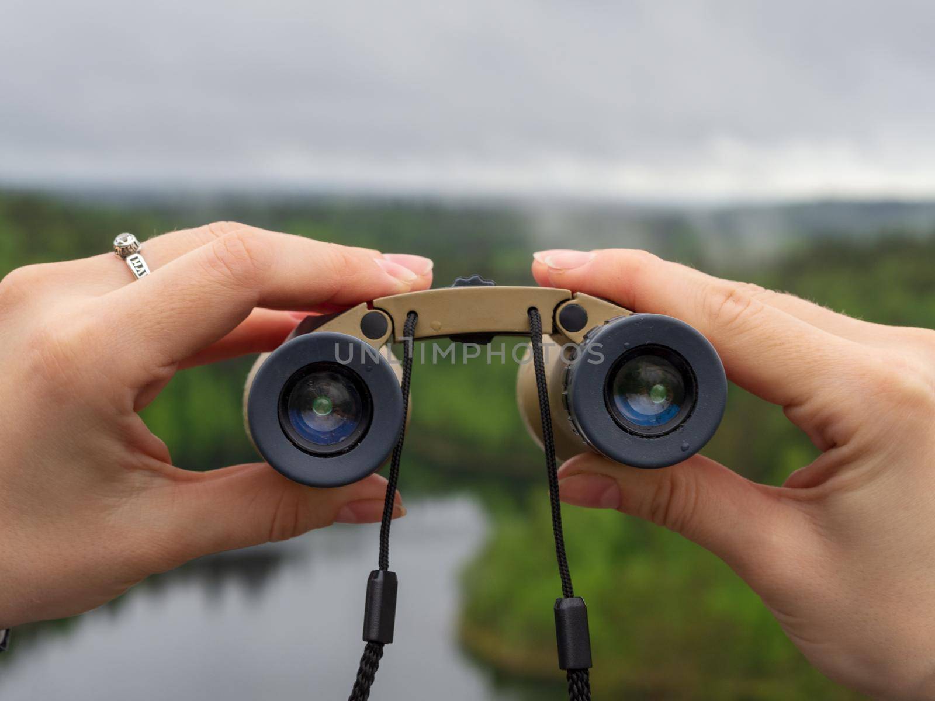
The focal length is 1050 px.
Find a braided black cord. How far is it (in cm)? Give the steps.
Pixel: (551, 453)
Edges: (531, 306), (568, 596)
Size in pixels = √((568 − 531)² + (596 − 306)²) = 292 px
Real size ≈ 6.6 cm
Depth = focal length × real size / size in pixels = 1050 × 6.6 / 292 = 23.7 cm
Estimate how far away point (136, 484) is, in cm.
25.2
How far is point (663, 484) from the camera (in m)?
0.26
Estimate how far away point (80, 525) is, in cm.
25.1
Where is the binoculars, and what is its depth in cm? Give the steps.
Pixel: (584, 381)
Edges: (244, 392), (723, 369)
Size in pixels = √((723 − 244)² + (392 − 369)²) = 480 px
Real size ≈ 10.6 cm
Depth = focal length × real size / size in pixels = 1050 × 10.6 / 480 = 23.2 cm
